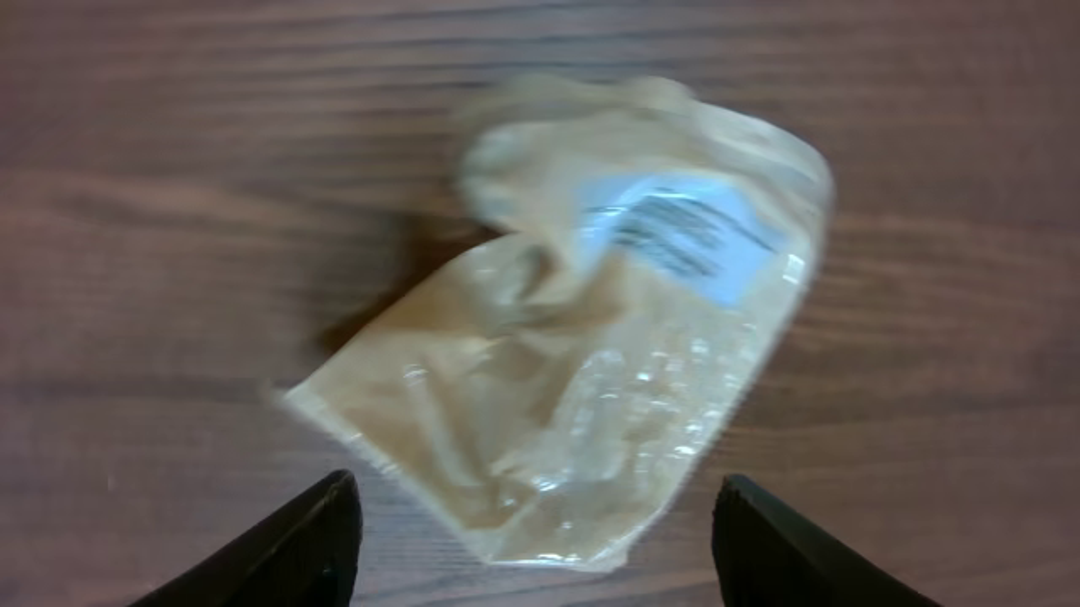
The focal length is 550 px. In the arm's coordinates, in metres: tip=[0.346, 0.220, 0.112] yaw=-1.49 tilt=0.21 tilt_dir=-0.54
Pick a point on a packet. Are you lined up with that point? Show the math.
Packet: at (534, 390)
Where the gripper would land: (505, 345)
Offset right in the image ≈ 0.008 m
Offset up in the image ≈ -0.013 m
Image right, in the arm's axes = (cos(yaw), sin(yaw)) = (cos(-1.49), sin(-1.49)) = (0.081, -0.997)
Image up, in the arm's axes = (-sin(yaw), cos(yaw)) = (0.997, 0.081)
Move = offset right · image right + offset up · image up = 0.008 · (0.081, -0.997) + (-0.013) · (0.997, 0.081) = (-0.012, -0.009) m
Target = tip + move = (0.346, 0.220) + (-0.012, -0.009) = (0.334, 0.211) m
Length of the move = √((-0.012)² + (-0.009)²) = 0.015 m
Lined up (within 0.02 m)? 0.015 < 0.02, so yes
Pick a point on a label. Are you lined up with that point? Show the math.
Label: at (680, 220)
Where the gripper would land: (505, 345)
Offset right in the image ≈ 0.051 m
Offset up in the image ≈ 0.039 m
Image right, in the arm's axes = (cos(yaw), sin(yaw)) = (cos(-1.49), sin(-1.49)) = (0.081, -0.997)
Image up, in the arm's axes = (-sin(yaw), cos(yaw)) = (0.997, 0.081)
Move = offset right · image right + offset up · image up = 0.051 · (0.081, -0.997) + 0.039 · (0.997, 0.081) = (0.043, -0.048) m
Target = tip + move = (0.346, 0.220) + (0.043, -0.048) = (0.389, 0.172) m
Length of the move = √(0.043² + (-0.048)²) = 0.064 m
Lined up (within 0.02 m)? 0.064 ≥ 0.02, so no
